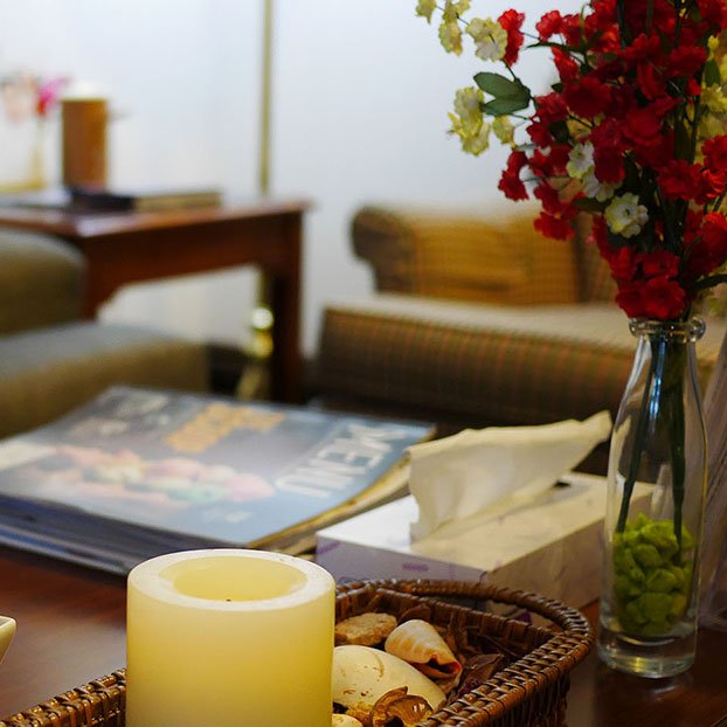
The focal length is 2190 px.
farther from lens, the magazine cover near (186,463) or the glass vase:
the magazine cover
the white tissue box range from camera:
3.9 feet
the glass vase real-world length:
0.6 feet
